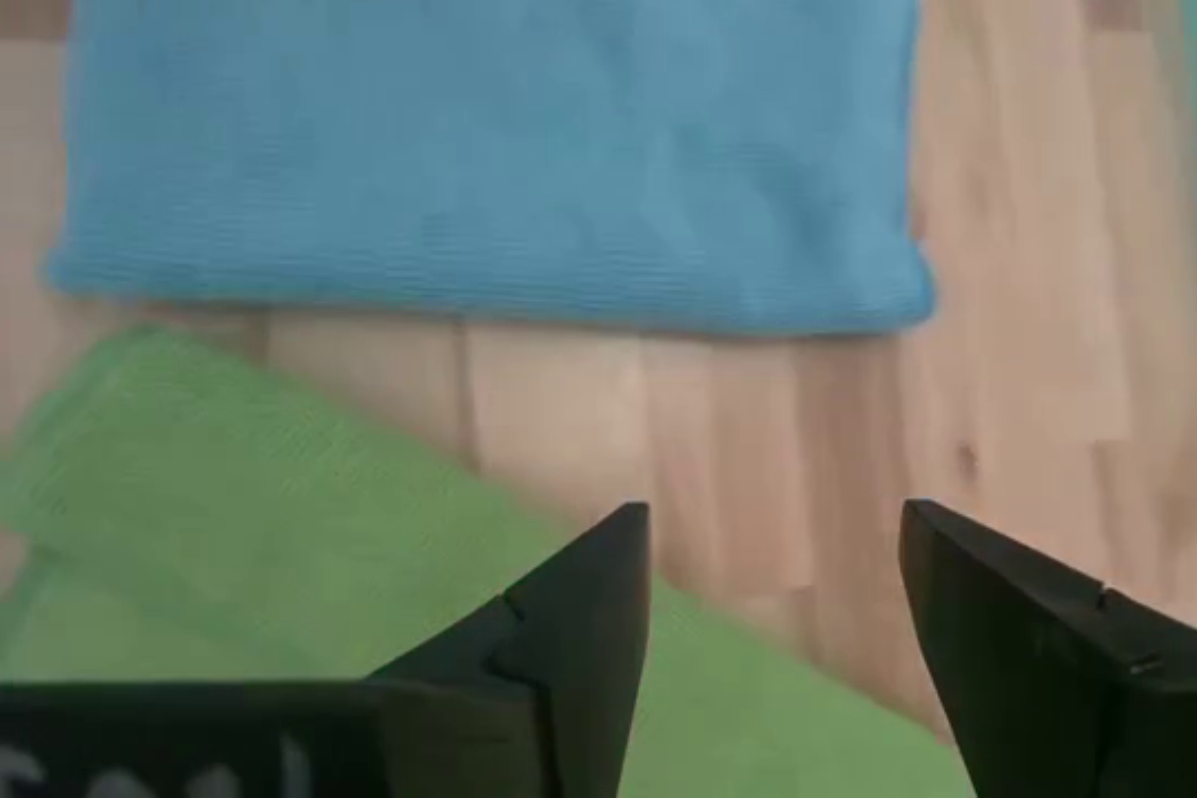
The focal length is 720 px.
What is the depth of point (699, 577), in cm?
19.5
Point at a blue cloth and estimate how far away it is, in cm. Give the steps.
Position in the image: (612, 162)
Endpoints: (69, 167), (905, 167)
Size in pixels = 905 - 69 = 836 px
Real size ≈ 21.3 cm
Depth = focal length * real size / size in pixels = 720 * 21.3 / 836 = 18.3 cm
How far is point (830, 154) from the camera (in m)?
0.217
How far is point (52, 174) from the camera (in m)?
0.152
